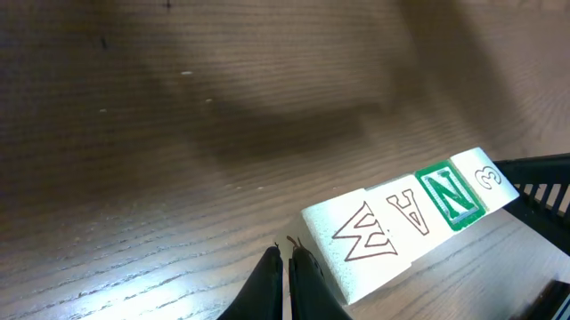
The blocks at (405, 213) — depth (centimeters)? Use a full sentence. Seen from the camera, the blocks at (405, 213) lies at a depth of 10.5 cm.
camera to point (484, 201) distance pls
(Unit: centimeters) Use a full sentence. Point (484, 201) appears at a camera distance of 12.6 cm.
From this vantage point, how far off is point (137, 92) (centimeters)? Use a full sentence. In camera coordinates, point (137, 92) has a depth of 14.0 cm.
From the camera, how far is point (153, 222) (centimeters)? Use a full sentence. Point (153, 222) is at a depth of 14.3 cm.
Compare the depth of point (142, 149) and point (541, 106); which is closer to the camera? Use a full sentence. Between point (142, 149) and point (541, 106), the one more in the foreground is point (142, 149).
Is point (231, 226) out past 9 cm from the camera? Yes.
